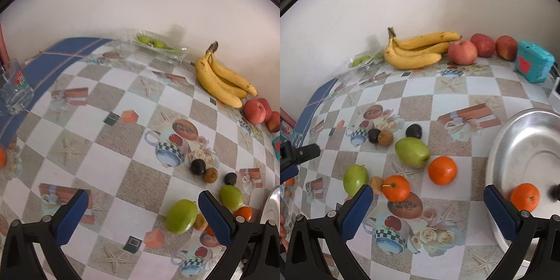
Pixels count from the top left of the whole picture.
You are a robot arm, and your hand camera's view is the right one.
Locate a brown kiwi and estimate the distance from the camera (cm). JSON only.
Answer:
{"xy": [386, 137], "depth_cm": 20.5}

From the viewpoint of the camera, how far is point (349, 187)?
0.549 ft

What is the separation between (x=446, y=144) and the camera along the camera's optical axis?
7.62 inches

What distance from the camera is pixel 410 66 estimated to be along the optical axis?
0.304 meters

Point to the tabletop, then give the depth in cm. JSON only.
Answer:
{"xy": [449, 92], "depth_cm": 23.9}

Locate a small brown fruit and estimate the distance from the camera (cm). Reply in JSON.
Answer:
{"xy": [376, 184], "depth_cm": 17.0}

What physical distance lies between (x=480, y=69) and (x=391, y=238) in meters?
0.373

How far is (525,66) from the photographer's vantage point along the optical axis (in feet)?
0.636

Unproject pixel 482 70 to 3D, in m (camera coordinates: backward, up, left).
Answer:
(-0.253, 0.165, -0.143)

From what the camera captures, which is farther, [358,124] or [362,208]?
[358,124]

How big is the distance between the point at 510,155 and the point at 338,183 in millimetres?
301

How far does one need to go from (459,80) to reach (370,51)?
375 millimetres

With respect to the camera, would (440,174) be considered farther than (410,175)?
No

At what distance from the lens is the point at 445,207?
151 mm

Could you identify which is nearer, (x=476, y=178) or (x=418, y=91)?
(x=476, y=178)

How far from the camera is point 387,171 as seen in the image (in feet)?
0.648

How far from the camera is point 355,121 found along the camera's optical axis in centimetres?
27.8

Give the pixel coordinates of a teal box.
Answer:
(533, 61)

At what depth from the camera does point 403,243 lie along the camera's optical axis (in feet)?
0.453

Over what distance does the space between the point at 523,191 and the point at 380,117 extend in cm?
26.9

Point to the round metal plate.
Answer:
(542, 150)

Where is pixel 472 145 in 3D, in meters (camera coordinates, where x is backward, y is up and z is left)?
(-0.182, -0.006, -0.076)
